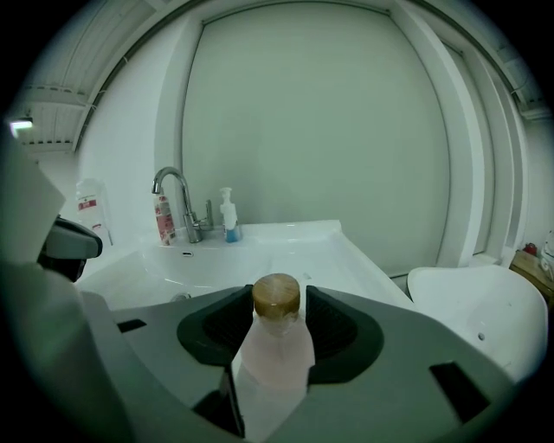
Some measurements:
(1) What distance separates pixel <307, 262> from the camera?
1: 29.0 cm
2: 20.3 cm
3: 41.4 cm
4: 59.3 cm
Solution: 1
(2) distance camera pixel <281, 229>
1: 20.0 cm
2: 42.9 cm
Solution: 2
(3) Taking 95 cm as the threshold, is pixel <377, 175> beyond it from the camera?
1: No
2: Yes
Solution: 1
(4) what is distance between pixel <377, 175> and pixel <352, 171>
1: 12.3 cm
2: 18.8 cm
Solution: 1
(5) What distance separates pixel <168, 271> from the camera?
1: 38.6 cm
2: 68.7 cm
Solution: 1
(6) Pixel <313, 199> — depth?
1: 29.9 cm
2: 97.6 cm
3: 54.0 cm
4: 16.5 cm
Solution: 3
